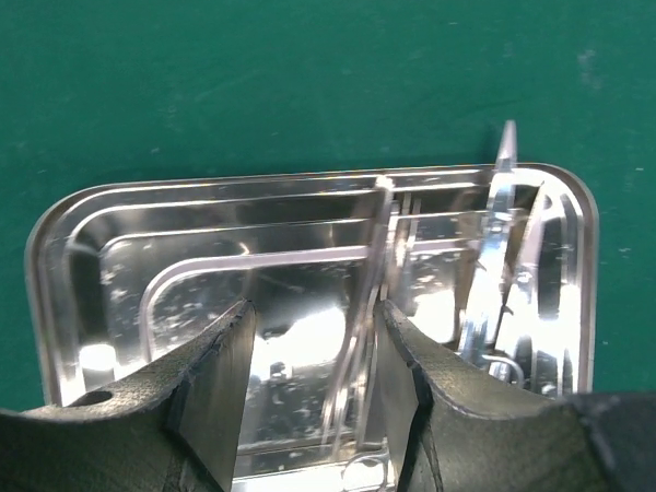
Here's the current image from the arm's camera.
**Question:** To center the gripper on the tray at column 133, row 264, go left or right?
**Answer:** left

**Question:** What's the forward offset of the tray from the fingertips along the tool axis? No need to be exact.
**Answer:** ~3 cm

**Question:** How far is the fingertip position from the green cloth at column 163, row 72? No need to be exact.
**Answer:** ~11 cm

